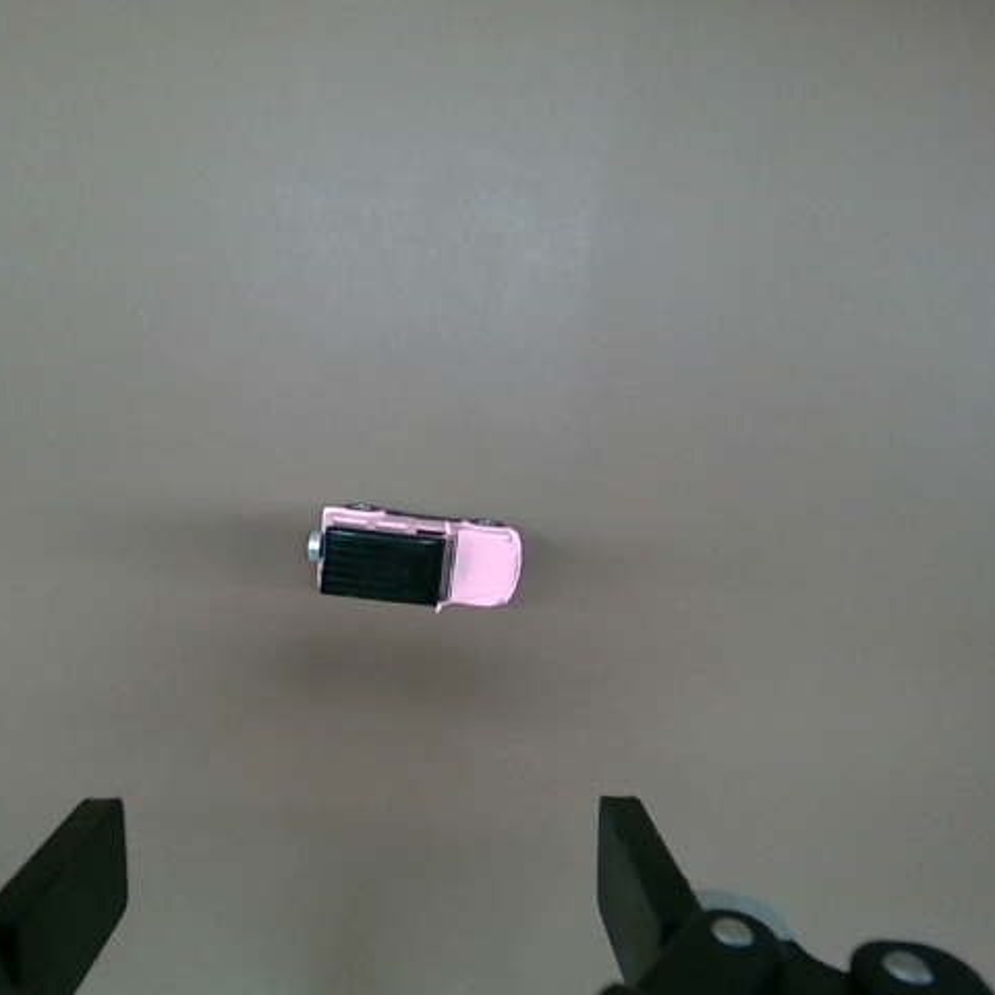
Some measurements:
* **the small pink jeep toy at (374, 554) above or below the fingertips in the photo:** above
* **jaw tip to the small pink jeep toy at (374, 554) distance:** 0.310m
